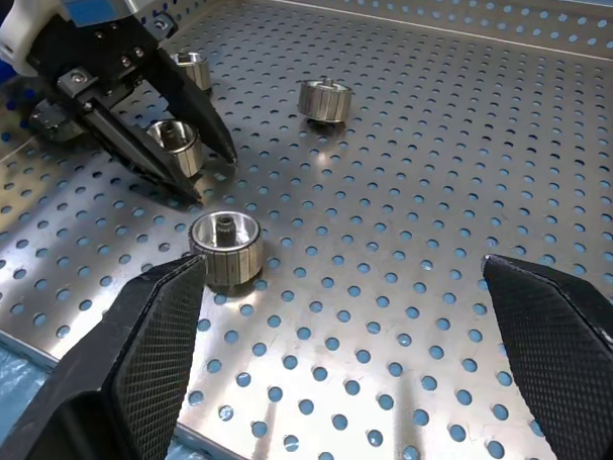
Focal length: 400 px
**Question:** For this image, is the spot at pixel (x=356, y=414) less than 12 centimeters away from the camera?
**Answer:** nope

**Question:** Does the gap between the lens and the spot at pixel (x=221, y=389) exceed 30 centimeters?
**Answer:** nope

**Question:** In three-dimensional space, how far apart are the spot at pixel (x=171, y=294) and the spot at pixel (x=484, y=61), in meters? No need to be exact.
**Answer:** ~0.36 meters

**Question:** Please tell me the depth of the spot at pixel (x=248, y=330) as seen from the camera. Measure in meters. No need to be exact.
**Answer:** ~0.19 meters

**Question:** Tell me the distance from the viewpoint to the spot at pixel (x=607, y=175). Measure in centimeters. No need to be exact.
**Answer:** ~26 centimeters

